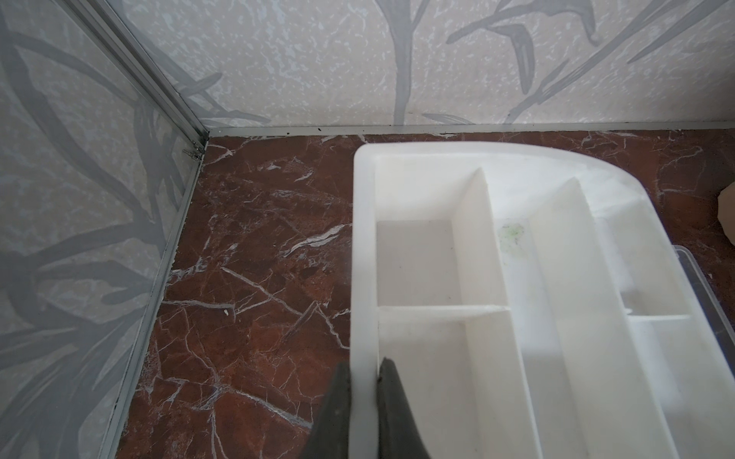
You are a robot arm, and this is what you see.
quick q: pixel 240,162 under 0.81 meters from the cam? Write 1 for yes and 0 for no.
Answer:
1
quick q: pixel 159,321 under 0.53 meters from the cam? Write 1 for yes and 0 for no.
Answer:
1
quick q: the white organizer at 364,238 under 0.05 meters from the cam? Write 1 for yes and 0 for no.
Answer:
0
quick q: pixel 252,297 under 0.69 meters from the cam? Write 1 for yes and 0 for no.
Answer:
1
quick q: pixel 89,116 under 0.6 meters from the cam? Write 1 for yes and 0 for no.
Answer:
1
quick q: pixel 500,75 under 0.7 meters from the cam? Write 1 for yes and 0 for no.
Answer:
1
